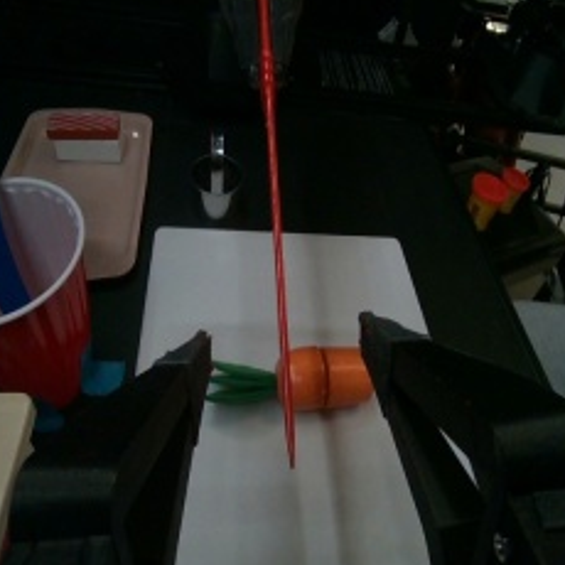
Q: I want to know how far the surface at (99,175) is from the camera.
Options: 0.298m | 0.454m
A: 0.454m
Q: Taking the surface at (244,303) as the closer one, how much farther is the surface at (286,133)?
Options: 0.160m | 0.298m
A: 0.160m
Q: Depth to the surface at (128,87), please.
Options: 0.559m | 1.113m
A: 0.559m
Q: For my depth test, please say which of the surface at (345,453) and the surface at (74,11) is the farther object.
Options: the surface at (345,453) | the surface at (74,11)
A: the surface at (74,11)
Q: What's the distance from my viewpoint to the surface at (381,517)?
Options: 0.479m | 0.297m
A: 0.297m
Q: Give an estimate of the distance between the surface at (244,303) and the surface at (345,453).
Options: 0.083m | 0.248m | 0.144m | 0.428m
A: 0.144m
